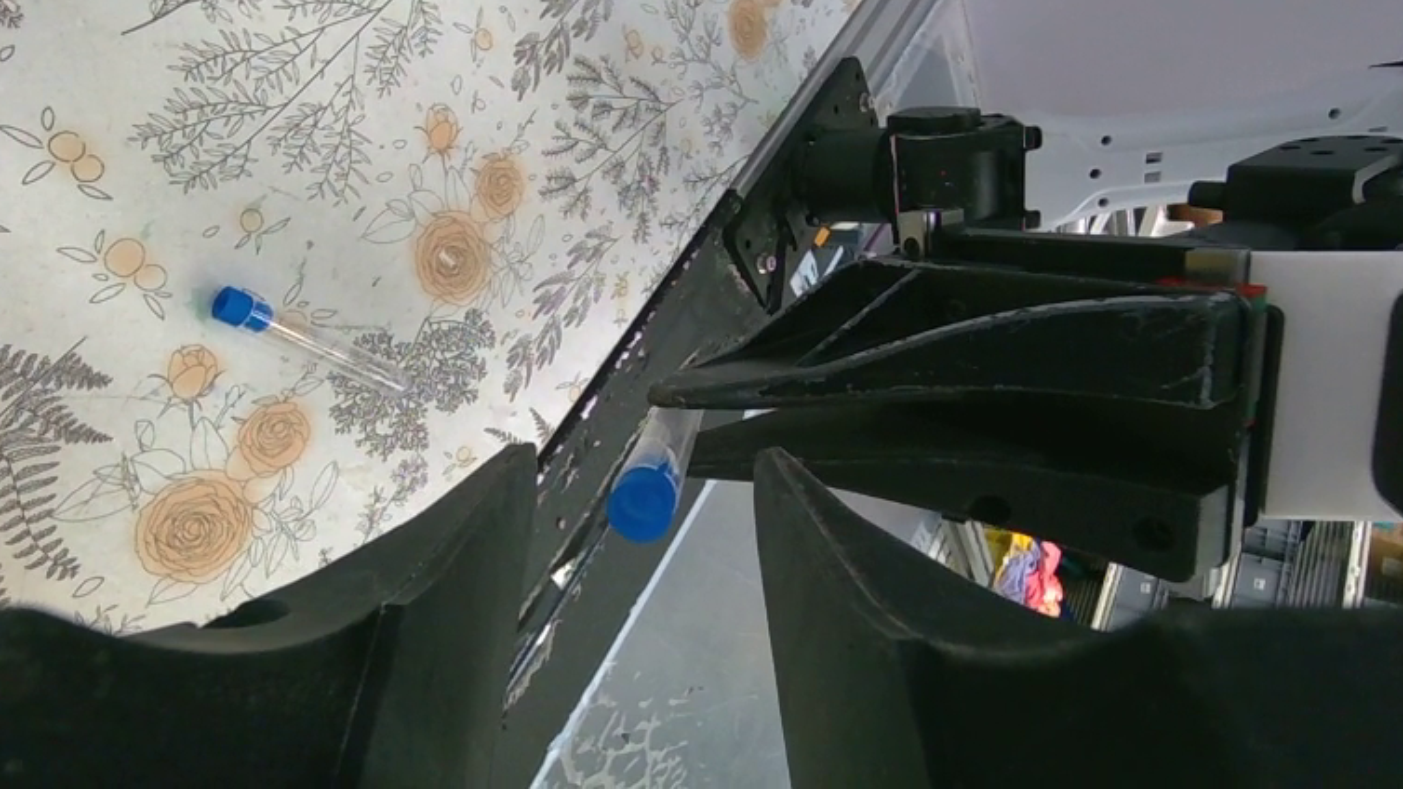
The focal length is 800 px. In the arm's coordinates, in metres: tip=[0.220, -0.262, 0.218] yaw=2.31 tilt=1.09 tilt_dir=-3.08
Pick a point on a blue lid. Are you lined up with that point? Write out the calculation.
Blue lid: at (644, 492)
Going straight down, the gripper lands at: (200, 362)
Gap right in the picture: about 0.003 m
Gap up in the picture: about -0.009 m
Picture right, in the arm's axes = (cos(yaw), sin(yaw)) = (cos(2.31), sin(2.31)) = (-0.674, 0.739)
Picture up, in the arm's axes = (-sin(yaw), cos(yaw)) = (-0.739, -0.674)
Move = gap right * picture right + gap up * picture up = 0.003 * (-0.674, 0.739) + (-0.009) * (-0.739, -0.674) = (0.005, 0.008) m
New position = tip + move = (0.220, -0.262) + (0.005, 0.008) = (0.225, -0.254) m
Distance to move = sqrt(0.005^2 + 0.008^2) = 0.009 m
Lined up (within 0.02 m)? 0.009 < 0.02, so yes
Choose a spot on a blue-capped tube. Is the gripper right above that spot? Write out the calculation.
Blue-capped tube: at (239, 309)
Going straight down, the gripper lands at: (200, 362)
Gap right in the picture: about 0.009 m
Gap up in the picture: about 0.019 m
Picture right, in the arm's axes = (cos(yaw), sin(yaw)) = (cos(2.31), sin(2.31)) = (-0.674, 0.739)
Picture up, in the arm's axes = (-sin(yaw), cos(yaw)) = (-0.739, -0.674)
Move = gap right * picture right + gap up * picture up = 0.009 * (-0.674, 0.739) + 0.019 * (-0.739, -0.674) = (-0.020, -0.006) m
New position = tip + move = (0.220, -0.262) + (-0.020, -0.006) = (0.200, -0.268) m
Distance to move = sqrt((-0.020)^2 + (-0.006)^2) = 0.021 m
Lined up (within 0.02 m)? 0.021 >= 0.02, so no
